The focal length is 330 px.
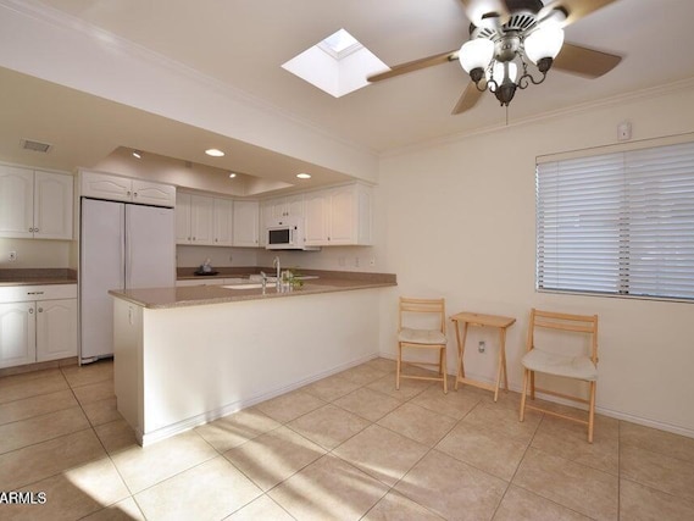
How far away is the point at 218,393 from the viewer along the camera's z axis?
2.48m

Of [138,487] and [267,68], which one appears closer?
[138,487]

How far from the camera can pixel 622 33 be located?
1.83 meters

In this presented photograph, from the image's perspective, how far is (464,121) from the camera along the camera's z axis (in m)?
3.00

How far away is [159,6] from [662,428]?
4.16 m

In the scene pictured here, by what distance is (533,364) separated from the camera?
241 cm

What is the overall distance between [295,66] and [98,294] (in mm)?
3253

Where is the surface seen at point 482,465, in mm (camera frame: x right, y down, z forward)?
(803, 1214, 1931)

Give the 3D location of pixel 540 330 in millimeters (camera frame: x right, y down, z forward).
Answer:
(1707, 611, 2860)

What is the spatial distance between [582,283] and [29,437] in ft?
13.8

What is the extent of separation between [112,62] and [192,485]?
2.42m

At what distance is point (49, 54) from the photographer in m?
1.74

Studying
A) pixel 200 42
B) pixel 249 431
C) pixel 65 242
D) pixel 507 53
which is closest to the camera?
pixel 507 53

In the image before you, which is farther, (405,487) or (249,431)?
(249,431)

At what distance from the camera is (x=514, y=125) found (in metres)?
3.00

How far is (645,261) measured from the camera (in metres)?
2.47

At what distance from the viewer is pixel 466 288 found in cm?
331

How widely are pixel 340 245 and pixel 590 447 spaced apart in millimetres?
3112

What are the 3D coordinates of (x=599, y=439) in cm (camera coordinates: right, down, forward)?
(173, 123, 222)

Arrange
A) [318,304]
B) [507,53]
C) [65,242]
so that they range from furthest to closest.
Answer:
[65,242] → [318,304] → [507,53]

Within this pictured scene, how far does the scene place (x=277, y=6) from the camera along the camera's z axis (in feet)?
5.49

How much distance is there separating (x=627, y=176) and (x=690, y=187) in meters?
0.37

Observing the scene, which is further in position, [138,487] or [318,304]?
[318,304]
